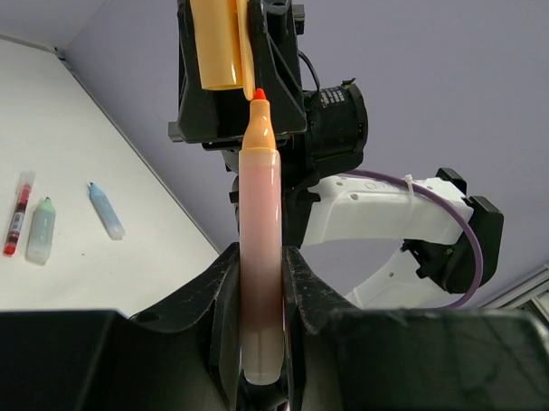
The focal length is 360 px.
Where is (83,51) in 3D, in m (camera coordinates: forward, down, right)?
(0.806, -0.349, -0.433)

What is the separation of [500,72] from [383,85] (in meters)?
0.211

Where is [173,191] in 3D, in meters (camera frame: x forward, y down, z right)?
(0.828, -0.033, -0.236)

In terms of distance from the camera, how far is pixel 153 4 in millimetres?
755

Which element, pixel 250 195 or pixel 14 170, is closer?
pixel 250 195

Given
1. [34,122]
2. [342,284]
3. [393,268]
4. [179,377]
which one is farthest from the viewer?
[342,284]

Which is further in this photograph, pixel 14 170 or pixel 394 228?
pixel 14 170

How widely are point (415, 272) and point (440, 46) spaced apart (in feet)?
1.548

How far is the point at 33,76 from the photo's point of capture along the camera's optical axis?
24.96 inches

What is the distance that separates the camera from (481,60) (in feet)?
2.143

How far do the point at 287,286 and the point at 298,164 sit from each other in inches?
8.59

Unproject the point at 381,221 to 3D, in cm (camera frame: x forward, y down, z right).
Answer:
(35.5, 1.7, 10.8)

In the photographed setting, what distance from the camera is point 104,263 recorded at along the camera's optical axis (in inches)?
19.24

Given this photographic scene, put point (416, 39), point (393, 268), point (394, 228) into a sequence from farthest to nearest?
point (416, 39) > point (393, 268) > point (394, 228)

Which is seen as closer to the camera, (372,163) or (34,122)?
(34,122)

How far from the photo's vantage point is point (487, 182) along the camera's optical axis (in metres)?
0.693

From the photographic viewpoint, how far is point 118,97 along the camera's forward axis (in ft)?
2.656

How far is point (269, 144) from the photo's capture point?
0.124m

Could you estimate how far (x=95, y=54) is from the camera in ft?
2.628

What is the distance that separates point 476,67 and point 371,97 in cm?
19.6

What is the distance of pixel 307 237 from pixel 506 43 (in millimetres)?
592

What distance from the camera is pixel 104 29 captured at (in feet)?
2.581

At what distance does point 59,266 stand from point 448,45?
734 mm
